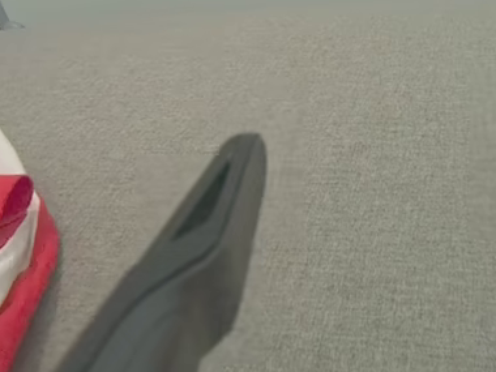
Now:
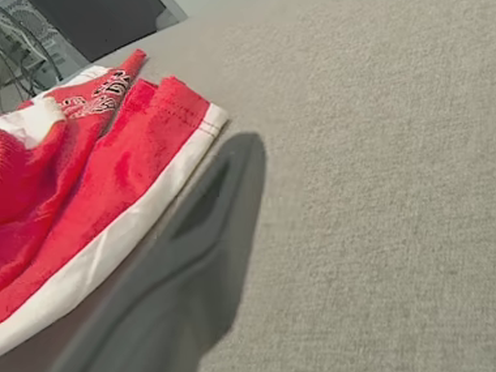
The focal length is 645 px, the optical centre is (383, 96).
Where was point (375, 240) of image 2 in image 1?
hidden
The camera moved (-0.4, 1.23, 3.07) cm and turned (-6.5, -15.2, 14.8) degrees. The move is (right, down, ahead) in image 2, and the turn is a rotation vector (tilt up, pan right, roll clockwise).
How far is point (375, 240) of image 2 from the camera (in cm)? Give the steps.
Same point in image 1: hidden, so can't triangulate
Depth ≈ 23.6 cm
